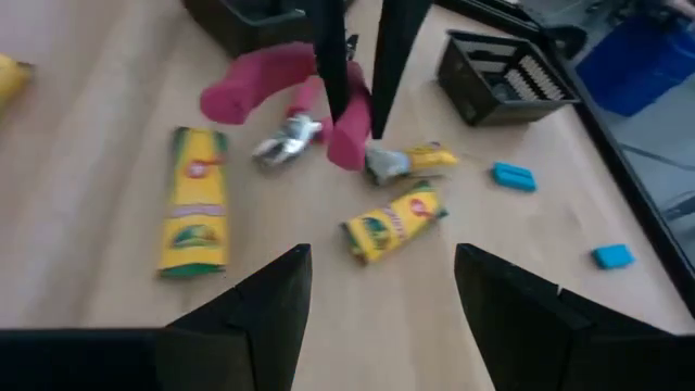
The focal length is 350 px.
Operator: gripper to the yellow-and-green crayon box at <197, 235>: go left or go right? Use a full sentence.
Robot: For alignment with the yellow-and-green crayon box at <197, 235>, the direction of travel is left.
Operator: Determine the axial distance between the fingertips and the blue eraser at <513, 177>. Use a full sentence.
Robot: Only counting the approach direction, the blue eraser at <513, 177> is forward of the fingertip plane by 253 millimeters.
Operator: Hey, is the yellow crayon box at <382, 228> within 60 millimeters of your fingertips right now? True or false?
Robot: False.
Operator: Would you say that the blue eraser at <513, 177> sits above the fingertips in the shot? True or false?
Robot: True.
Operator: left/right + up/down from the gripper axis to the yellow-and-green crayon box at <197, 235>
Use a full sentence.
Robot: To center the yellow-and-green crayon box at <197, 235> on the tool axis, the gripper moves 97 millimeters left and 34 millimeters down.
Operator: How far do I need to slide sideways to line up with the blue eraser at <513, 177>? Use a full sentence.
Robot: Laterally, the blue eraser at <513, 177> lies away from the gripper tips by 158 millimeters right.
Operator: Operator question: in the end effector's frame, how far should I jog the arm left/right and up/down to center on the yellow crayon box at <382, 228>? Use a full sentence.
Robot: In gripper coordinates, pointing the fingers straight at the yellow crayon box at <382, 228> calls for a shift of 12 millimeters right and 53 millimeters down.
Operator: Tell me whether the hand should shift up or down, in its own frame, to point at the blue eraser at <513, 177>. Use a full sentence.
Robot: For pointing at the blue eraser at <513, 177>, the required vertical shift in the gripper's frame is down.
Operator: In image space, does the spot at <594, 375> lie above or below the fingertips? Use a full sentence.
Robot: In the shot, the spot at <594, 375> is below the fingertips.
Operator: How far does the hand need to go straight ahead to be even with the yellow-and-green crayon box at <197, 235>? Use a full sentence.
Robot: Ignoring sideways offset, the yellow-and-green crayon box at <197, 235> is ahead of the fingertips along the gripper's pointing direction by 84 millimeters.
